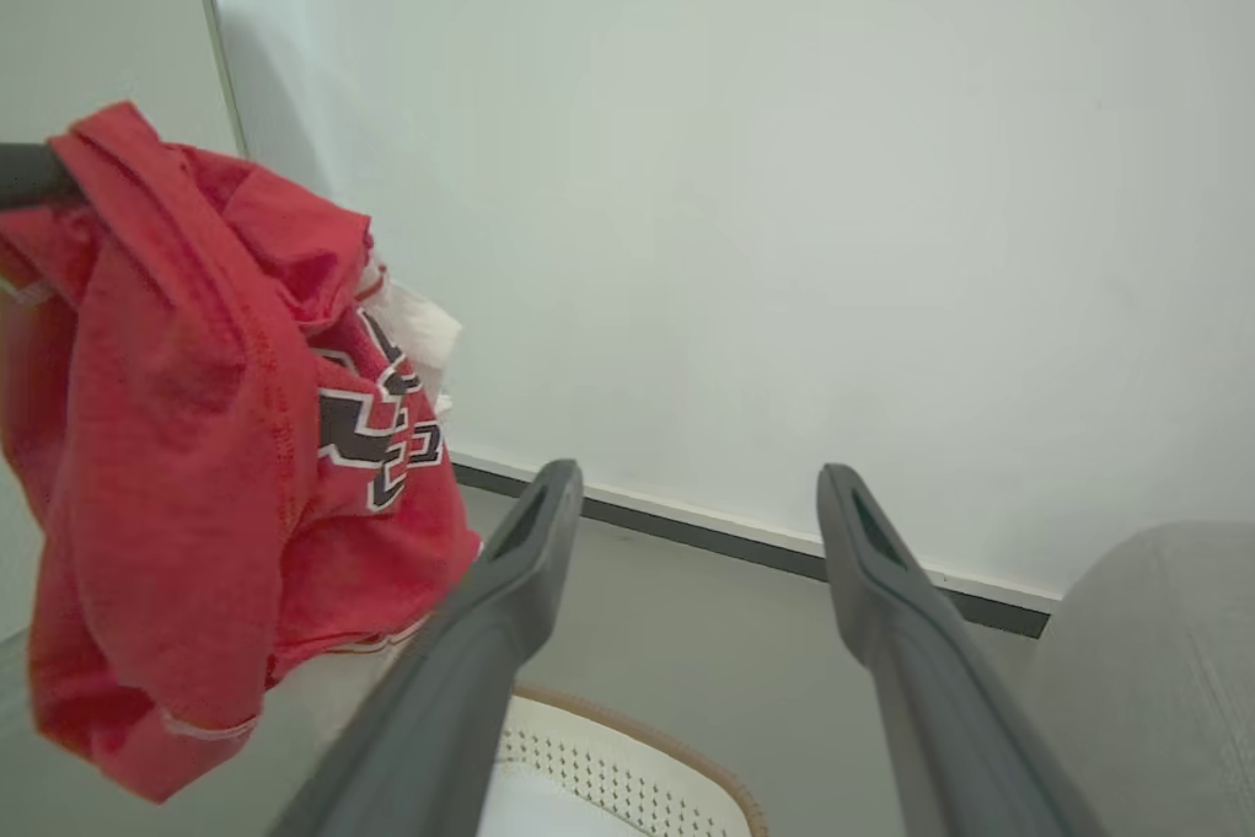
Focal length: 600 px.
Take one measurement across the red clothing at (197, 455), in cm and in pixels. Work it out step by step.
Physical size ≈ 20.7 cm
Edge pixels: (85, 121), (274, 683)
Size in the image = sqrt((274 - 85)^2 + (683 - 121)^2) = 593 px
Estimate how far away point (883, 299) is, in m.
0.653
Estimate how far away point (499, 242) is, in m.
0.837
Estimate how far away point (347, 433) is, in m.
0.215
